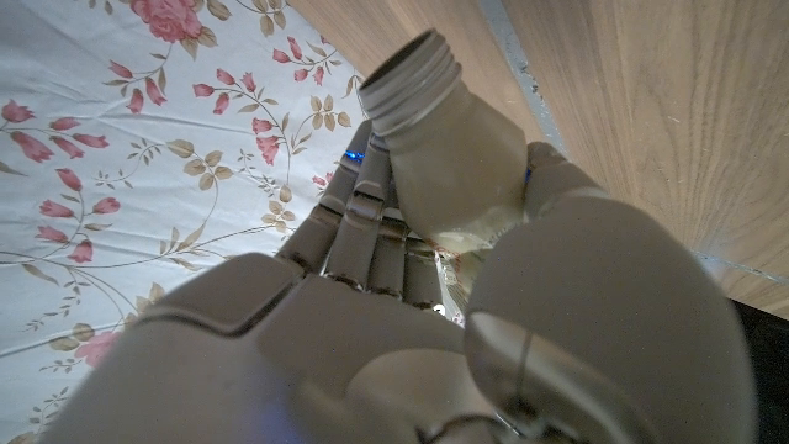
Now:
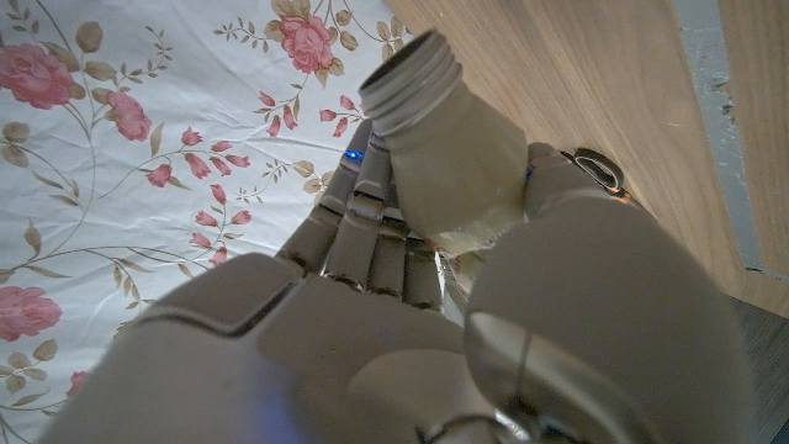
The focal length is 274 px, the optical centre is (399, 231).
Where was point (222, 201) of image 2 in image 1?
[76, 188]
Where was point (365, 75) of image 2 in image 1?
[244, 48]
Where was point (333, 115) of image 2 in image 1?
[210, 90]
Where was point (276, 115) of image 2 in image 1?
[136, 88]
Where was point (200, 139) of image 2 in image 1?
[31, 115]
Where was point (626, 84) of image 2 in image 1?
[469, 65]
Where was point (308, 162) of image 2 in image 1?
[187, 141]
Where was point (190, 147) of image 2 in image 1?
[17, 124]
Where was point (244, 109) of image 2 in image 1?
[90, 80]
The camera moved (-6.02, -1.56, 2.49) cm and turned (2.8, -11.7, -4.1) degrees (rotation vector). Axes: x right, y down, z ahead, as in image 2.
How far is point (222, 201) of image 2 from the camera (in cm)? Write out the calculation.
In image 1: (76, 188)
Lens distortion: small
Corrected for the turn = (76, 188) rotated by (-2.8, 11.7, 4.1) degrees = (189, 191)
Disparity in x = 189 − 222 = -33 px
Pixels from centre = 189 − 399 = -210 px
Depth = (focal length × move right − pixels from centre × move ahead) / disparity = (274 × (-6.02) − (-210) × 2.49) / (-33) = (-1649.48 − (-522.9)) / (-33) = -1126.58 / (-33) = 34.1 cm
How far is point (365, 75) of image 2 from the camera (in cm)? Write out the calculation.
In image 1: (244, 48)
Lens distortion: small, but non-square pixels can throw off triangulation
Depth by eye ≈ 35.6 cm
